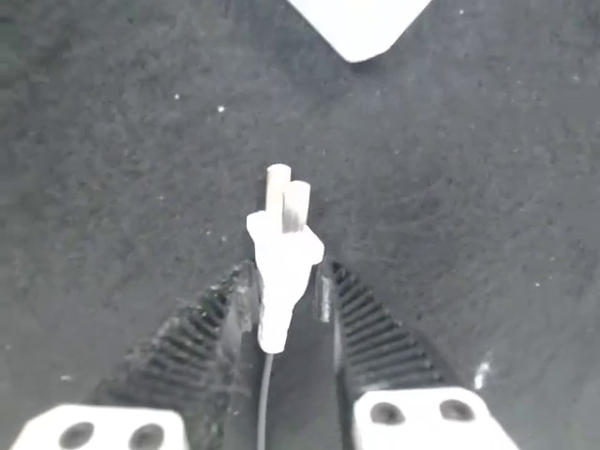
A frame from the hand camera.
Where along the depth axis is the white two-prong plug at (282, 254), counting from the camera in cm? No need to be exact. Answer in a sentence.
The white two-prong plug at (282, 254) lies at roughly 11 cm from the camera.
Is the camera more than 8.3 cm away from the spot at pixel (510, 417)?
Yep.
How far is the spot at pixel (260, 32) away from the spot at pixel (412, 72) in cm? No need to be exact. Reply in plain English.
Straight-line distance, the spot at pixel (260, 32) to the spot at pixel (412, 72): 4 cm.
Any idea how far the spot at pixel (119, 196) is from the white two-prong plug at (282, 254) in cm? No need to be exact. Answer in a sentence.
Measured in 3D, the distance from the spot at pixel (119, 196) to the white two-prong plug at (282, 254) is 4 cm.
